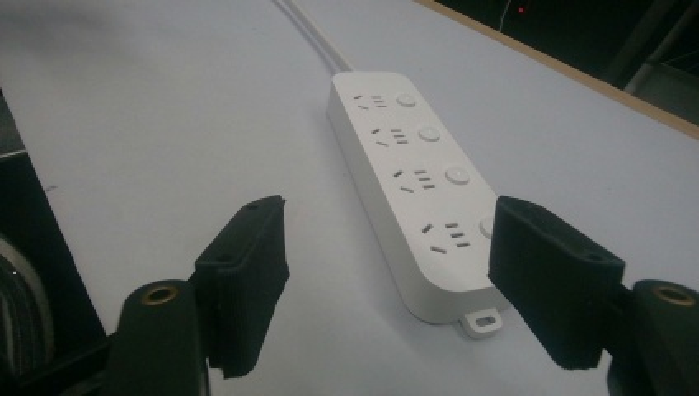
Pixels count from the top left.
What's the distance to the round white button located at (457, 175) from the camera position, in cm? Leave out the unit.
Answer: 21
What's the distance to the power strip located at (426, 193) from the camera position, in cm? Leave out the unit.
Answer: 20
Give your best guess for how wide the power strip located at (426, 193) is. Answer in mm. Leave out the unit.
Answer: 71
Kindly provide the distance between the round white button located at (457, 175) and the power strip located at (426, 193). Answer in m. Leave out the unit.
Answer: 0.03
